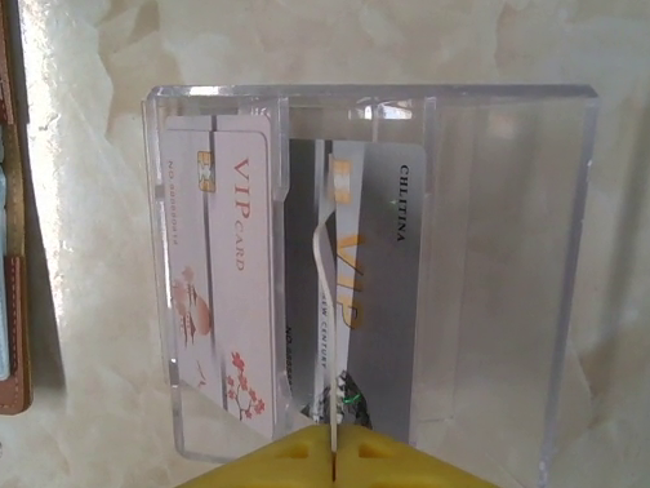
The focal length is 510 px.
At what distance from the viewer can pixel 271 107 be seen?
0.109 metres

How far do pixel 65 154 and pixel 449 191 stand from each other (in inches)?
5.13

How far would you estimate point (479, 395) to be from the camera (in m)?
0.189

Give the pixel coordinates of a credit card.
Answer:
(330, 380)

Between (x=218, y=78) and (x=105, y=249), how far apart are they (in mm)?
72

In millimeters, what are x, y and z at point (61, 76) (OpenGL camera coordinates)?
(-86, 54, -167)

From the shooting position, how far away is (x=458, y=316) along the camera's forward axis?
0.182 meters

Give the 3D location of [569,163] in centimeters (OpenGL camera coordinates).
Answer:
(8.2, 2.7, -16.9)

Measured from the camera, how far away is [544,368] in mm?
186

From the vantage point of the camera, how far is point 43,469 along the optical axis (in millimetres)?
201

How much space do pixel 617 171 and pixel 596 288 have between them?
0.042 m

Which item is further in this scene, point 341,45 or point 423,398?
point 423,398

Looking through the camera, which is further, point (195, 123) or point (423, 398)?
point (423, 398)

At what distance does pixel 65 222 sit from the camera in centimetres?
17.8

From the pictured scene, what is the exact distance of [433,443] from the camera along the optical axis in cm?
19.4

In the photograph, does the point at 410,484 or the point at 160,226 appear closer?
the point at 410,484

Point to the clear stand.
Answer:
[501, 269]

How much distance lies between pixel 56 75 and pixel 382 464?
16.0 cm

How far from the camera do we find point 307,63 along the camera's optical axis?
164 mm
